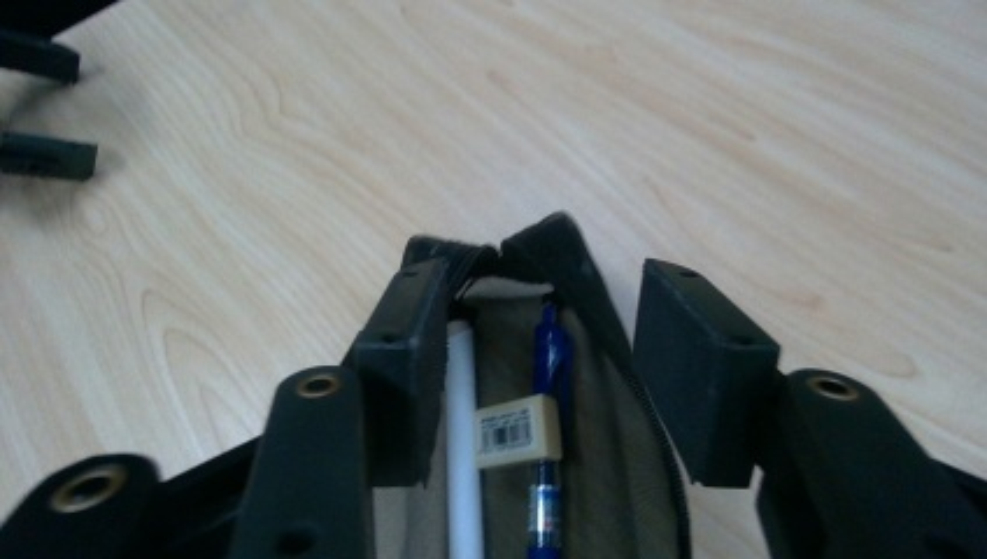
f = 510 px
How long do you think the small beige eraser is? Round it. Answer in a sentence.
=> I'd guess 3 cm.
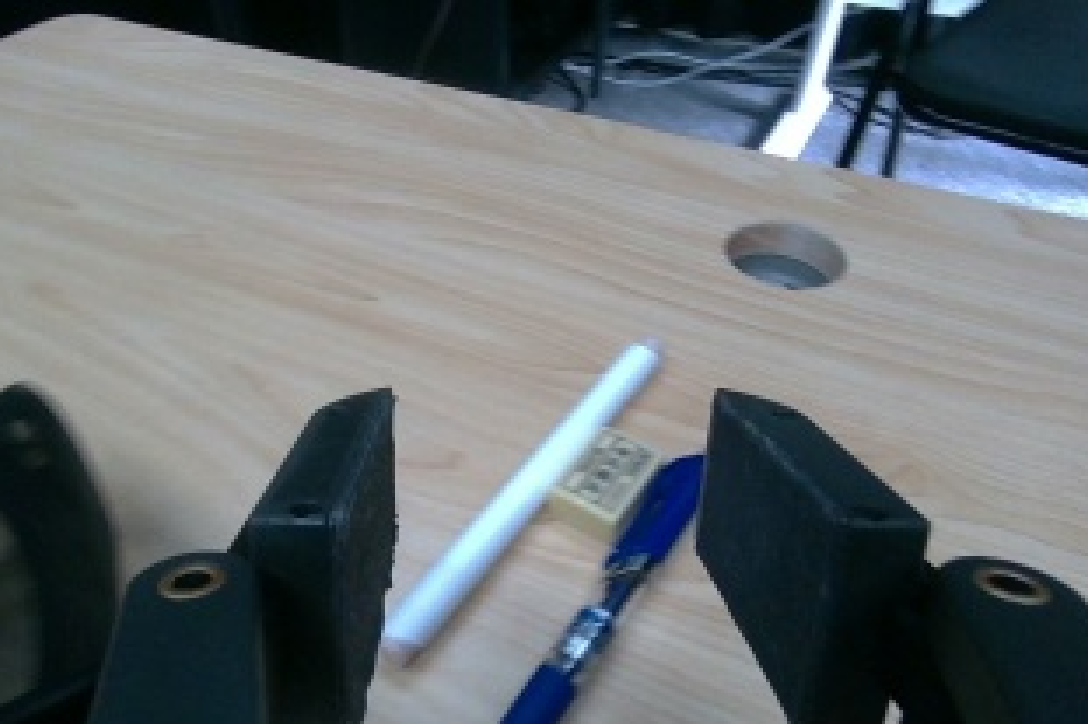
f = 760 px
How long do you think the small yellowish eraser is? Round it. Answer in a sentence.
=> I'd guess 3 cm.
